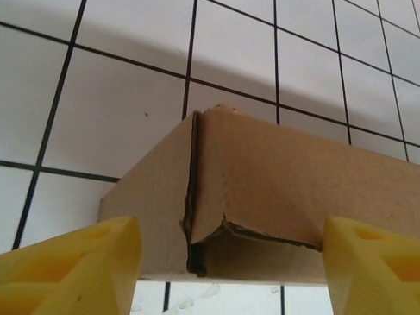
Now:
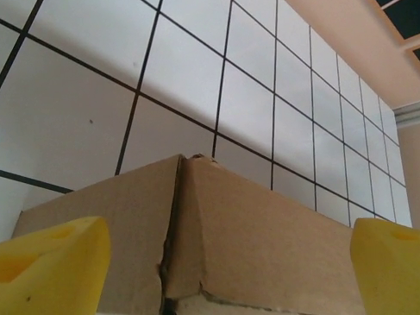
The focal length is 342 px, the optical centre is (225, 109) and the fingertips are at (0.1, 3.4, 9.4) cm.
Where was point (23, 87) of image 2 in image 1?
[80, 95]
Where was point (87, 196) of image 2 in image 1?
[134, 176]
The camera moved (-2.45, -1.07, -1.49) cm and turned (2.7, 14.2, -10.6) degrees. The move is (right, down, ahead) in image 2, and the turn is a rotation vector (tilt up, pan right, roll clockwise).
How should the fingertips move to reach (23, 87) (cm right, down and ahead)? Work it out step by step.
Same point in image 1: (80, 95)
Lens distortion: small
Without the rotation = (80, 95) rotated by (-2.7, -14.2, 10.6) degrees = (-29, 71)
Disparity in x = -29 - 23 = -52 px
Pixels from centre = -29 - 225 = -254 px
Depth = (focal length * move right - pixels from centre * move ahead) / disparity = (342 * (-2.45) - (-254) * (-1.49)) / (-52) = (-837.9 - 378.46) / (-52) = -1216.36 / (-52) = 23.4 cm
Right of the camera = (x - centre x) * depth / focal length = (23 - 225) * 23.4 / 342 = -13.8 cm
Down from the camera = (y - centre y) * depth / focal length = (87 - 109) * 23.4 / 342 = -1.5 cm
Offset = (right, down, depth) - fingertips = (-13.8, -1.5, 23.4) - (0.1, 3.4, 9.4) = (-13.9, -4.9, 14.0) cm
Between the fingers? no
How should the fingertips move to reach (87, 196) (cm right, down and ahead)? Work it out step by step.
Same point in image 1: (134, 176)
Lens distortion: small
Without the rotation = (134, 176) rotated by (-2.7, -14.2, 10.6) degrees = (19, 173)
Disparity in x = 19 - 87 = -68 px
Pixels from centre = 19 - 225 = -206 px
Depth = (focal length * move right - pixels from centre * move ahead) / disparity = (342 * (-2.45) - (-206) * (-1.49)) / (-68) = (-837.9 - 306.94) / (-68) = -1144.84 / (-68) = 16.8 cm
Right of the camera = (x - centre x) * depth / focal length = (87 - 225) * 16.8 / 342 = -6.8 cm
Down from the camera = (y - centre y) * depth / focal length = (196 - 109) * 16.8 / 342 = 4.3 cm
Offset = (right, down, depth) - fingertips = (-6.8, 4.3, 16.8) - (0.1, 3.4, 9.4) = (-6.9, 0.9, 7.4) cm
Between the fingers? no
